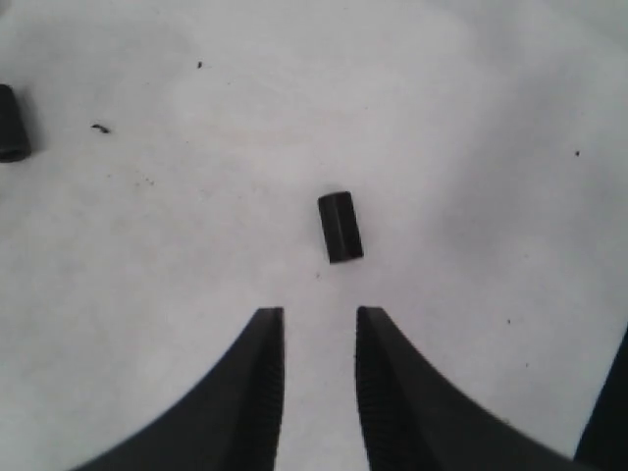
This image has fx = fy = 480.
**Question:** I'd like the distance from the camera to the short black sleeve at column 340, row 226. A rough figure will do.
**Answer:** Approx. 0.24m.

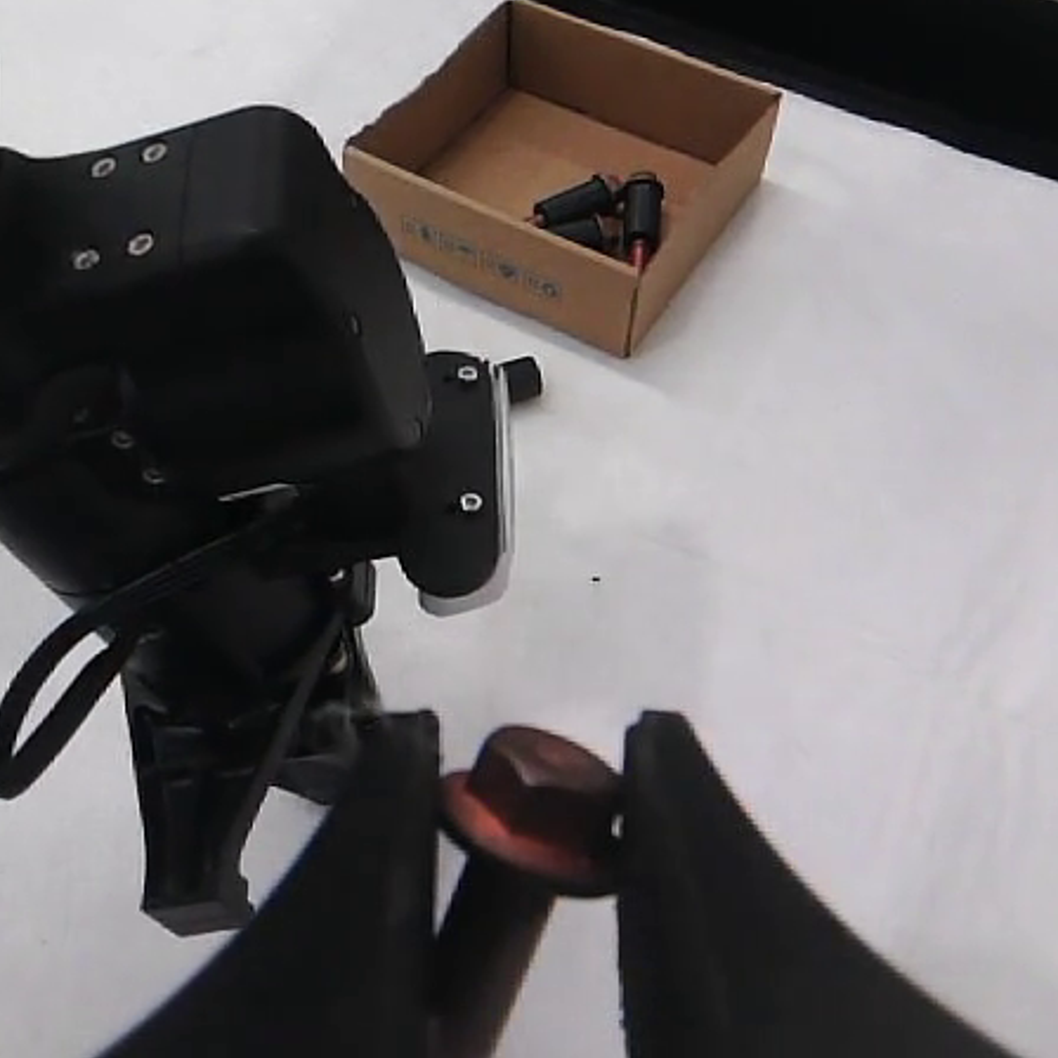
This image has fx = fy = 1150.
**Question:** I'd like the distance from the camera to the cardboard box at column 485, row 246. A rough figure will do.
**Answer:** Approx. 0.51m.

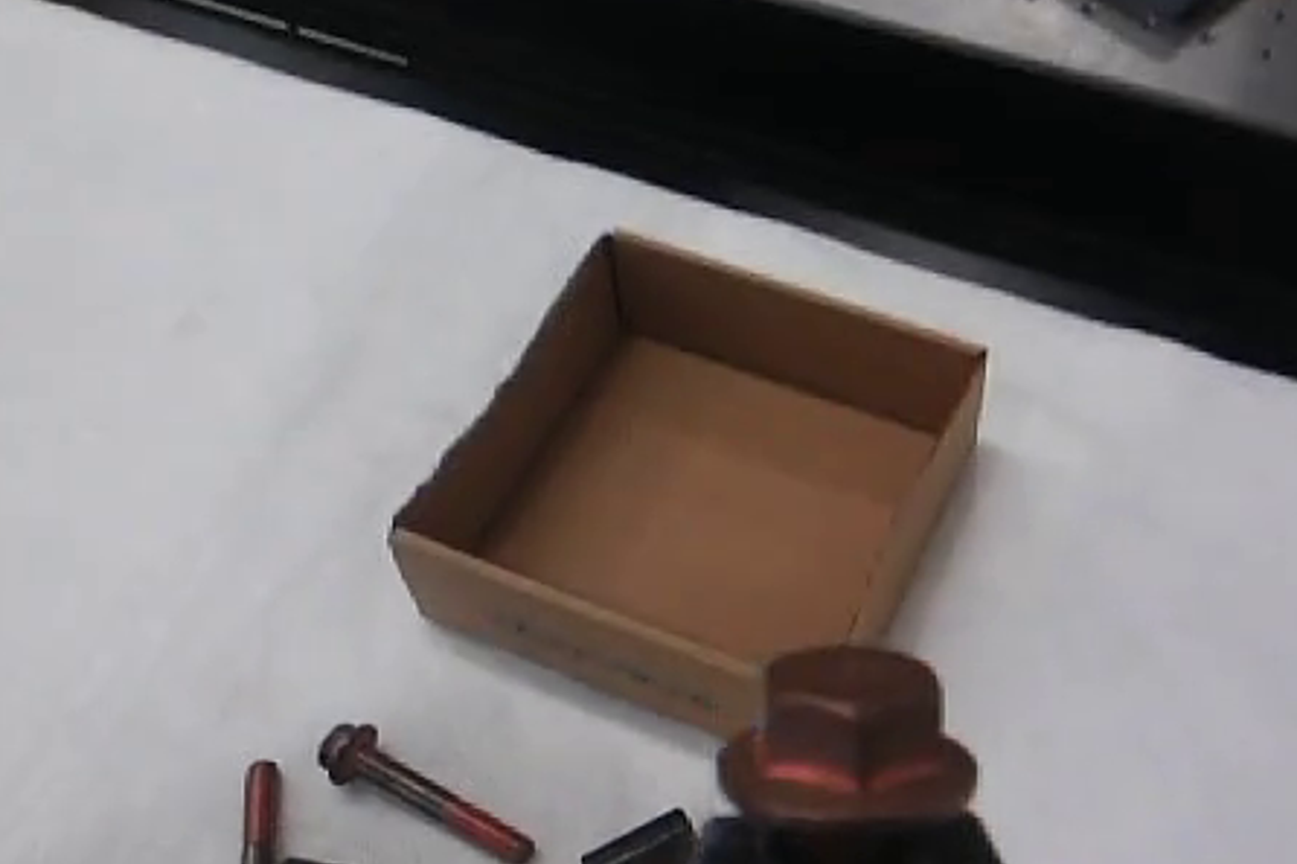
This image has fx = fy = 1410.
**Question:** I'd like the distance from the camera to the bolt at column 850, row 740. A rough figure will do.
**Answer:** Approx. 0.10m.

